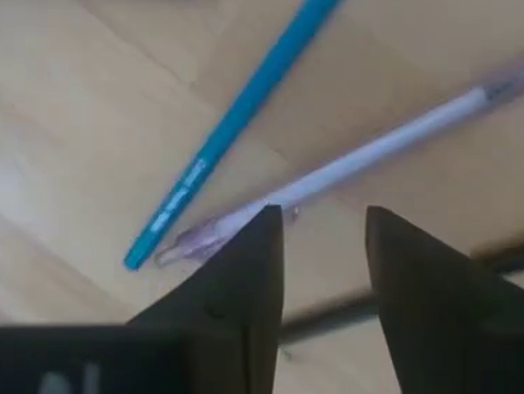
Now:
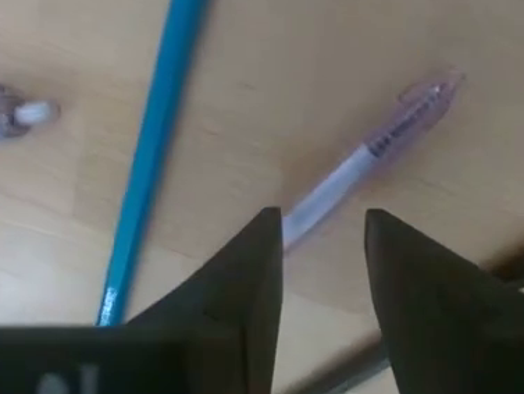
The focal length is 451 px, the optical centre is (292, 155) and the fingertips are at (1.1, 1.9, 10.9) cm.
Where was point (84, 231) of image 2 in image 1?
[196, 104]
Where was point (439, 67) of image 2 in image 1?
out of view
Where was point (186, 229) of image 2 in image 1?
[285, 129]
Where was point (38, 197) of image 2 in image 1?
[170, 59]
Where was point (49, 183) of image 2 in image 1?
[183, 49]
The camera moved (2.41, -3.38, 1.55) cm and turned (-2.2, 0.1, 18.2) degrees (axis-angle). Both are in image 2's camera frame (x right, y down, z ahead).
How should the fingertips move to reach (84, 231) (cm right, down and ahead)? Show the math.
In image 1: (196, 104)
Lens distortion: small
With the camera's turn undone = (196, 104) rotated by (2.2, -0.1, -18.2) degrees = (181, 120)
Parallax in y = 120 − 231 = -111 px
Pixels from centre = 120 − 155 = -35 px
Depth = (focal length × move down − pixels from centre × move ahead) / parallax = (451 × (-3.38) − (-35) × 1.55) / (-111) = (-1524.38 − (-54.25)) / (-111) = -1470.13 / (-111) = 13.2 cm
Right of the camera = (x − centre x) × depth / focal length = (84 − 292) × 13.2 / 451 = -6.1 cm
Down from the camera = (y − centre y) × depth / focal length = (231 − 155) × 13.2 / 451 = 2.2 cm
Offset = (right, down, depth) − fingertips = (-6.1, 2.2, 13.2) − (1.1, 1.9, 10.9) = (-7.2, 0.3, 2.3) cm
If I closed now, would that point be between the fingertips? no
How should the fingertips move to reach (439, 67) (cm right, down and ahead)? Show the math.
In image 1: out of view, so can't triangulate
Depth ≈ 9.8 cm
Right of the camera = (x − centre x) × depth / focal length = (439 − 292) × 9.8 / 451 = 3.2 cm
Down from the camera = (y − centre y) × depth / focal length = (67 − 155) × 9.8 / 451 = -1.9 cm
Offset = (right, down, depth) − fingertips = (3.2, -1.9, 9.8) − (1.1, 1.9, 10.9) = (2.1, -3.8, -1.1) cm
If I closed now, would that point be between the fingertips? no
